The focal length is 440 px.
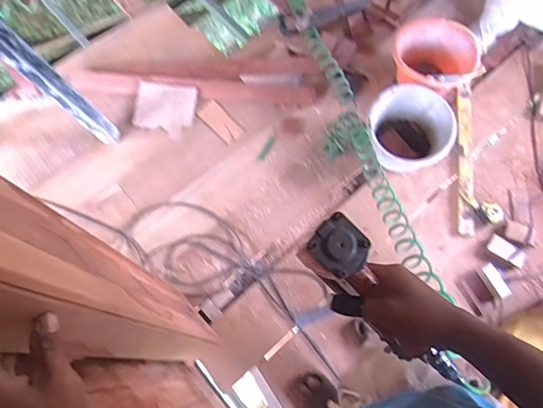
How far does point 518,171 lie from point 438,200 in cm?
31.4

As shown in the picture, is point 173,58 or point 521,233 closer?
point 521,233

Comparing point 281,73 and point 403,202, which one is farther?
point 281,73

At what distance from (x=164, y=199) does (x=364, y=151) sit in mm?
699

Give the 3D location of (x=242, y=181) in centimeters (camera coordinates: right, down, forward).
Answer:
(-9.5, -7.7, 153.2)

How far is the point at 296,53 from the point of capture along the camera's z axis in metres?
1.638

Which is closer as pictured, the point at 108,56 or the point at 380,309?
the point at 380,309

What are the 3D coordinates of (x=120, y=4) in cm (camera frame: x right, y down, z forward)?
(-58.9, -78.5, 178.7)

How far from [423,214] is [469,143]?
32.1 centimetres

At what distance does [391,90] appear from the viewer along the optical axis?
1.397 metres

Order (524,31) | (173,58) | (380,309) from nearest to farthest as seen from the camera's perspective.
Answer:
(380,309)
(524,31)
(173,58)

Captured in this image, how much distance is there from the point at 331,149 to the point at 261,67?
457 mm

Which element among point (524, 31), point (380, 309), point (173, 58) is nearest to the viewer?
point (380, 309)

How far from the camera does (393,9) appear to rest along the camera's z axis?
1.596 m

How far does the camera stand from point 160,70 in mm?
1638

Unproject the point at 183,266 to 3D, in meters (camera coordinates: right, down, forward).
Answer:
(-0.281, 0.204, 1.458)

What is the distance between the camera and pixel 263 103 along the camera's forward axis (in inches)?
63.18

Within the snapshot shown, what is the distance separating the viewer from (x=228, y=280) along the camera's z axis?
1438mm

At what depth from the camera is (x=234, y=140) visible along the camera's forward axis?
5.193 ft

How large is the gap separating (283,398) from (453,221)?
2.558 feet

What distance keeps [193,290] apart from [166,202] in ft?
1.061

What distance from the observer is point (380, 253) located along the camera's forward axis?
143.3cm

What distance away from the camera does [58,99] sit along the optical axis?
1.291m
